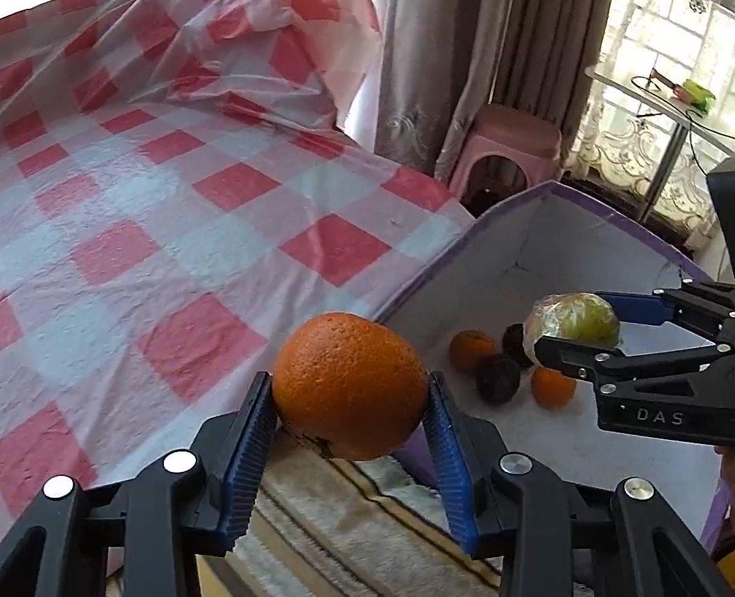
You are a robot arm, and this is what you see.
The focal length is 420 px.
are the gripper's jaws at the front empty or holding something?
they're closed around an orange, holding it up.
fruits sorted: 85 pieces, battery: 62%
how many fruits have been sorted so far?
85 pieces
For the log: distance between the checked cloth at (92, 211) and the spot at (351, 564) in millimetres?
311 millimetres
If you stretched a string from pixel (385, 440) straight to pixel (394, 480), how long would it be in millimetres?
107 millimetres
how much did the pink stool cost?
i can't tell what the stool cost from a photo.
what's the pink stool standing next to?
it's standing next to the curtains.
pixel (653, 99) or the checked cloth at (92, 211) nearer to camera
The checked cloth at (92, 211)
